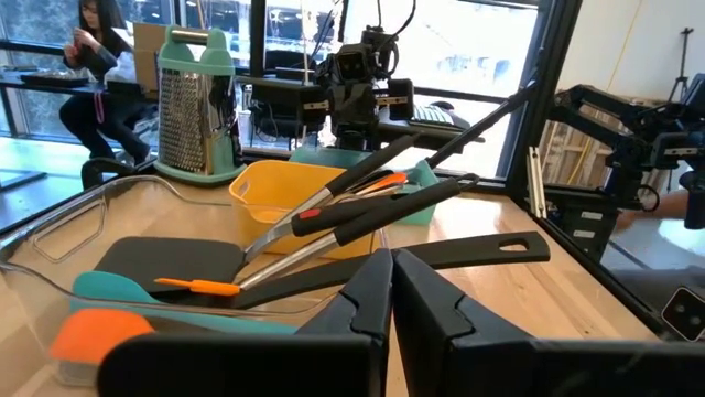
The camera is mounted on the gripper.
- gripper advance to level with the blue spatula at pixel x=110, y=289 (centimeters): 13
- the black turner at pixel x=165, y=259 left-right relation to gripper: left
- tool tip to the yellow bin at pixel x=275, y=189 (centimeters): 44
- lateral correction for the orange spatula at pixel x=98, y=330: left
- end effector lateral offset to the blue spatula at pixel x=110, y=289 (centimeters; use signs: + is right): -20
- forward TCP travel left to the black turner at pixel x=165, y=259 (centimeters): 19
- gripper advance to level with the orange spatula at pixel x=98, y=330 (centimeters): 11
